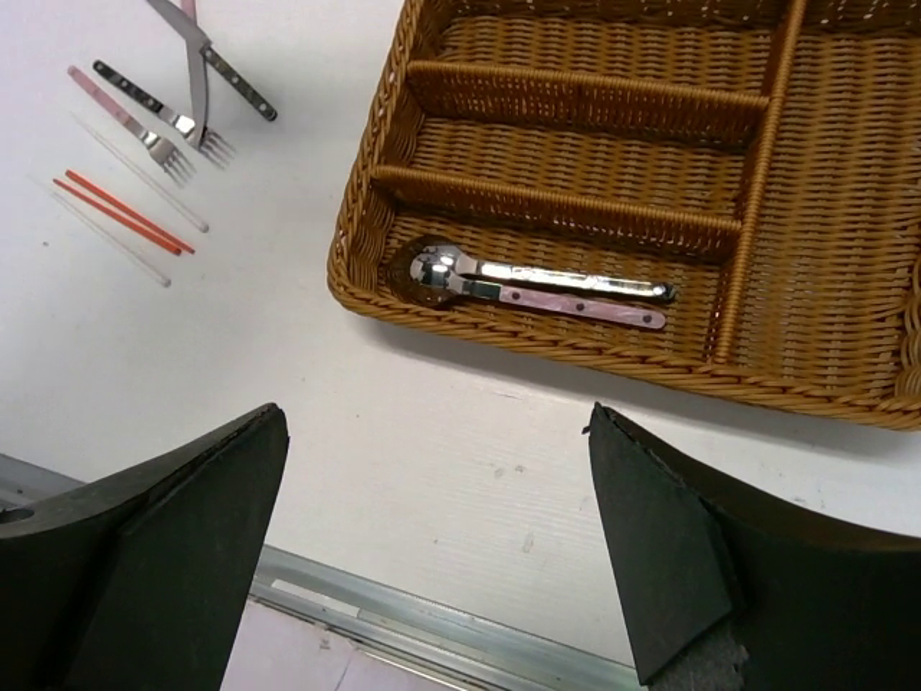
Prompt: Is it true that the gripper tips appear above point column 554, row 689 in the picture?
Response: Yes

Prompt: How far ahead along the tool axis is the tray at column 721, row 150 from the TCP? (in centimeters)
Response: 28.3cm

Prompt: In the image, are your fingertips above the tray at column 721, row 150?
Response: No

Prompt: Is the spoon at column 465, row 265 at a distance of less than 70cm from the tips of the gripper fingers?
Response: Yes

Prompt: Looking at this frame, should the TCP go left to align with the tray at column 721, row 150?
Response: No

